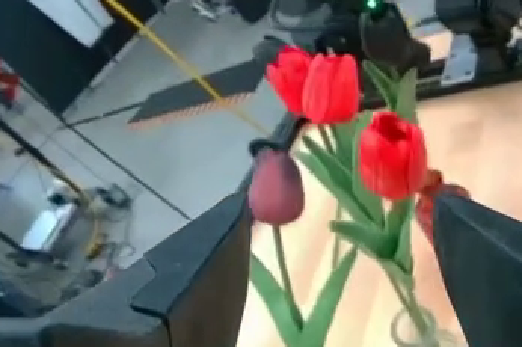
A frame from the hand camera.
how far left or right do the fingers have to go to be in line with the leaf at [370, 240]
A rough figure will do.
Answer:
Maybe 3cm to the right.
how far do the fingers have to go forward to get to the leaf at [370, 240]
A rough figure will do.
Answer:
The leaf at [370, 240]: 15cm.
